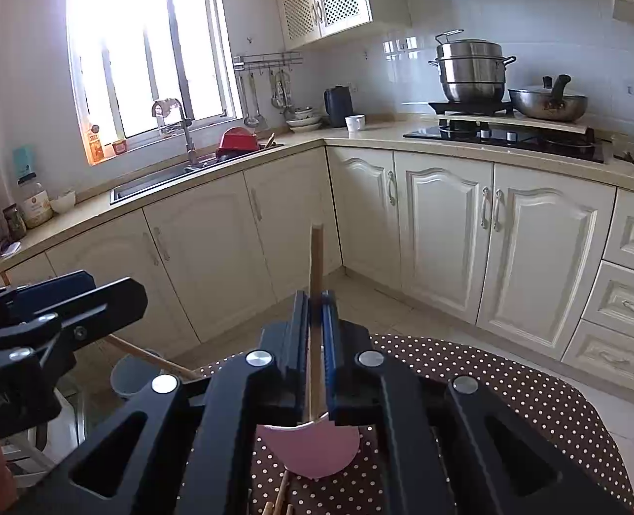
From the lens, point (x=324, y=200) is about 1486 mm away.
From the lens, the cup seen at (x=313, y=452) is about 193 mm away.
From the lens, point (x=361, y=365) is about 78 mm away.
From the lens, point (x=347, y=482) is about 217 mm away.
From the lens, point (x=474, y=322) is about 1127 mm away.
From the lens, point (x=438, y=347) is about 335 mm away.
